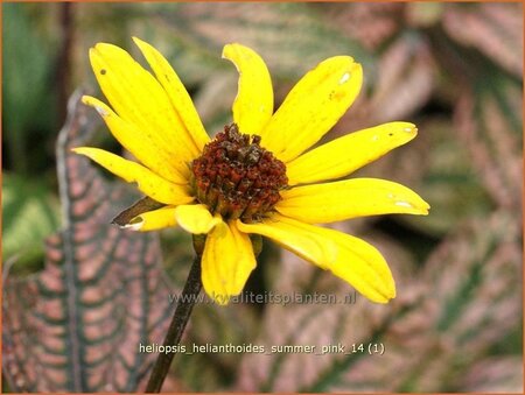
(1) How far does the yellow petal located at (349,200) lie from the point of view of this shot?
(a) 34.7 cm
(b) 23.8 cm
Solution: (b)
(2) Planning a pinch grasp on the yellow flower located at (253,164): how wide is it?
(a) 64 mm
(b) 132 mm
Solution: (a)
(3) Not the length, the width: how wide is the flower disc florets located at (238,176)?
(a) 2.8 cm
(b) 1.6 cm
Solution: (b)
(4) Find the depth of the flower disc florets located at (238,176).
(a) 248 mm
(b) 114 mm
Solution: (a)
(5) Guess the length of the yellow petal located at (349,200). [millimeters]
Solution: 26 mm
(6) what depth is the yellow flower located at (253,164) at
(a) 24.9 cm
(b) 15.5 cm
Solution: (a)
